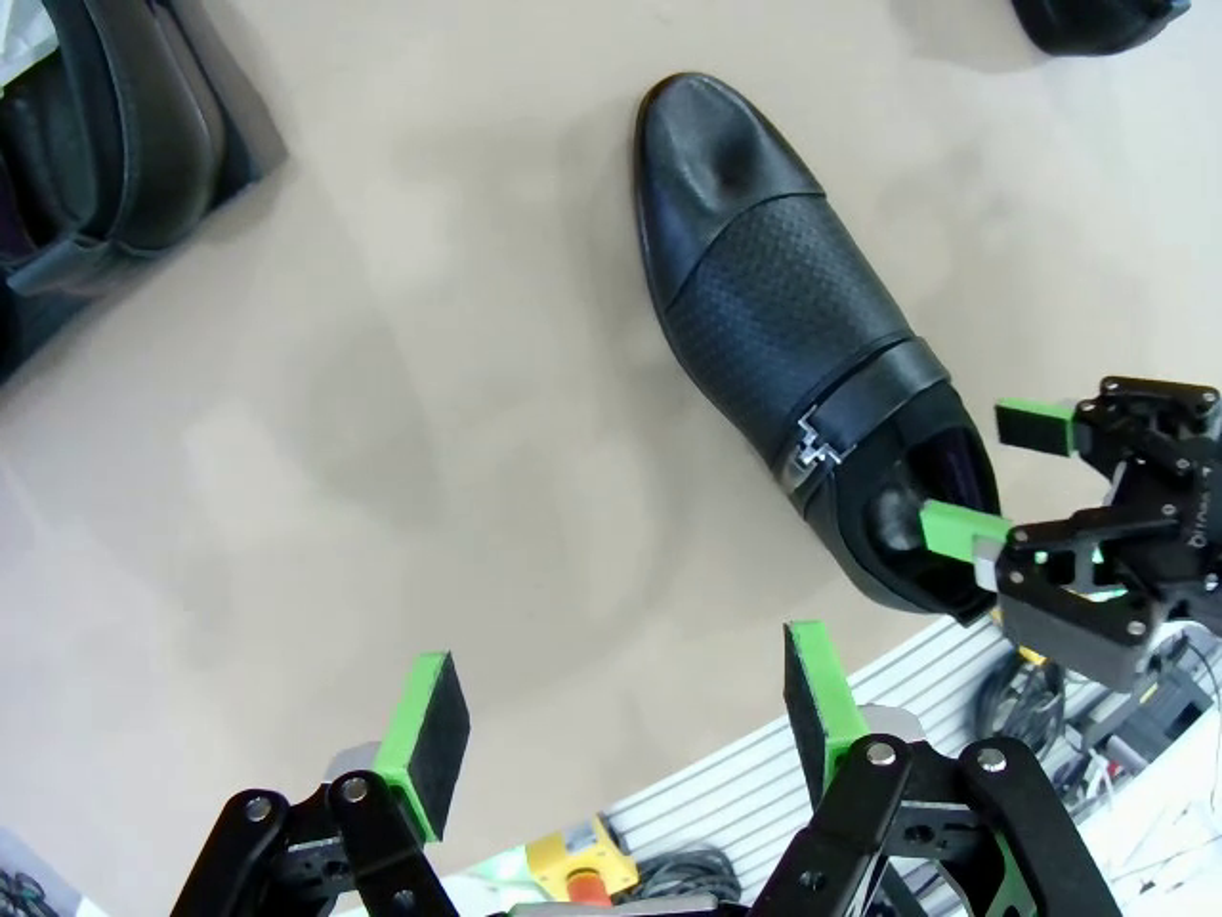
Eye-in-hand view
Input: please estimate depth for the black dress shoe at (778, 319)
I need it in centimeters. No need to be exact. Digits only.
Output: 27
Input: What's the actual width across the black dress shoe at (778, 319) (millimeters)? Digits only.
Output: 88
